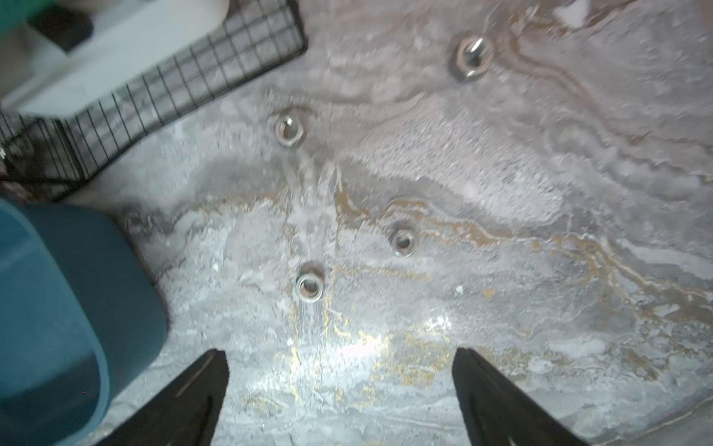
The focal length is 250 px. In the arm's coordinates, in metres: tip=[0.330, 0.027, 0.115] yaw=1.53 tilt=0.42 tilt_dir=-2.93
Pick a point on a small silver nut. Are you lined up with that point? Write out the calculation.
Small silver nut: pixel (474, 51)
Spot straight below the gripper: (359, 279)
Offset right in the image ≈ 0.083 m
Offset up in the image ≈ 0.159 m
Image right, in the arm's axes = (cos(yaw), sin(yaw)) = (cos(1.53), sin(1.53)) = (0.041, 0.999)
Image up, in the arm's axes = (-sin(yaw), cos(yaw)) = (-0.999, 0.041)
Move = offset right × image right + offset up × image up = 0.083 × (0.041, 0.999) + 0.159 × (-0.999, 0.041) = (-0.155, 0.089) m
New position = tip + move = (0.330, 0.027) + (-0.155, 0.089) = (0.175, 0.116) m
Distance to move = √((-0.155)² + 0.089²) = 0.179 m
Lined up (within 0.02 m)? 0.179 ≥ 0.02, so no
